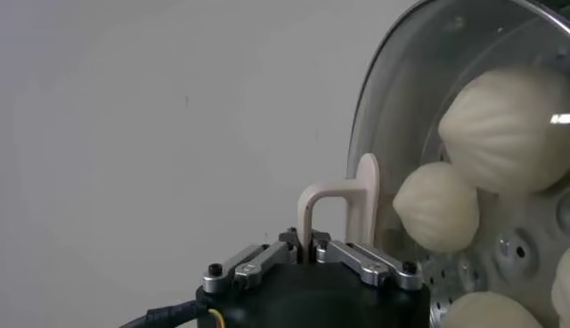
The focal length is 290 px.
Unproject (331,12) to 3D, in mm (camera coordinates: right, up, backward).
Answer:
(75, 251, -471)

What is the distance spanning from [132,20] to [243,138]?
10.61 inches

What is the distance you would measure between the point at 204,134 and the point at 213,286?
0.386 metres

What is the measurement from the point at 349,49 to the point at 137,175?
0.420 meters

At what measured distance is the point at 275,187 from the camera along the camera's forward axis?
1.689 feet

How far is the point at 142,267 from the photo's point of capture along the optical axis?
0.527m

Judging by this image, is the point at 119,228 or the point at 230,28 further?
the point at 119,228

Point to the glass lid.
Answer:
(392, 116)

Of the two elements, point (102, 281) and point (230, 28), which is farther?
point (102, 281)

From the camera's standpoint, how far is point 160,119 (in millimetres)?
504

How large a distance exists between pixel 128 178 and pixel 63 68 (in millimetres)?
217

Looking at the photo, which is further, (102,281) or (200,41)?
(102,281)

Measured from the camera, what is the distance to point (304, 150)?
50.8 centimetres

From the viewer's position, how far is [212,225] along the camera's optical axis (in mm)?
521

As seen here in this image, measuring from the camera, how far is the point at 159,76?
0.497 m

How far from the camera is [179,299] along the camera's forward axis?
532 mm

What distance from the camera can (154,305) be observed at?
0.533 m

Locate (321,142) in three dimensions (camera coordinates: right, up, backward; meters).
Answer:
(0.062, 0.046, -0.505)
